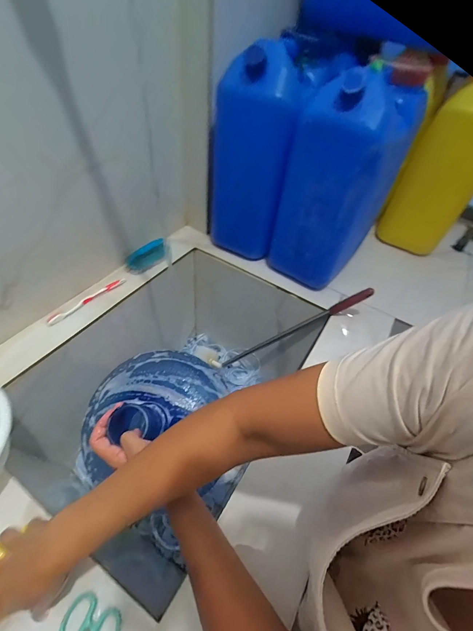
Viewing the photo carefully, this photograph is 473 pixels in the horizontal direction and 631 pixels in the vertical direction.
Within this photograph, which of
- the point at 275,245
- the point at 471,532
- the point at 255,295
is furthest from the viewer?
the point at 255,295

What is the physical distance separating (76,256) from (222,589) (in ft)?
1.911

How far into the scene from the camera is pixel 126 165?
0.616 m

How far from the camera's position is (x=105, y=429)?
362mm

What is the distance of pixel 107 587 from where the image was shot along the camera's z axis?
344 millimetres

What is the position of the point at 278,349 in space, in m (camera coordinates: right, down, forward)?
(0.126, 0.101, 0.873)

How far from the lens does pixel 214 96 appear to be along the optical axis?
1.892 feet

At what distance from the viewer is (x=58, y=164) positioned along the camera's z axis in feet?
1.616

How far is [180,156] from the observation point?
653 mm

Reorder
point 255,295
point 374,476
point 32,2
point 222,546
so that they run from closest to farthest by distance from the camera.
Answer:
point 374,476 < point 222,546 < point 32,2 < point 255,295

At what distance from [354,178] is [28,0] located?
22.03 inches

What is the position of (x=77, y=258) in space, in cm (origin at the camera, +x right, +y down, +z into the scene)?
(-32.4, -11.7, 59.4)

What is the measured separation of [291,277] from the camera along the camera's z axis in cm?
73.4

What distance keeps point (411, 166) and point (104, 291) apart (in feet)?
2.716

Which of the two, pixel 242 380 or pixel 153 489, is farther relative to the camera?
pixel 242 380

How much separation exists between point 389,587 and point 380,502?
59 mm

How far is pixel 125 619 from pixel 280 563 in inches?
7.53

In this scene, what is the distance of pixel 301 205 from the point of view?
2.036 feet

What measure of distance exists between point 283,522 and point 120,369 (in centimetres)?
34.2

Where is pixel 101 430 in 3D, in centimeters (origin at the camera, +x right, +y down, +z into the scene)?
(-16.8, 14.2, 36.2)

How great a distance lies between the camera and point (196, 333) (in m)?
1.009

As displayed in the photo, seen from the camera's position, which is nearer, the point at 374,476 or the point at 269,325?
the point at 374,476

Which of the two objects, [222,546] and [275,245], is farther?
[275,245]
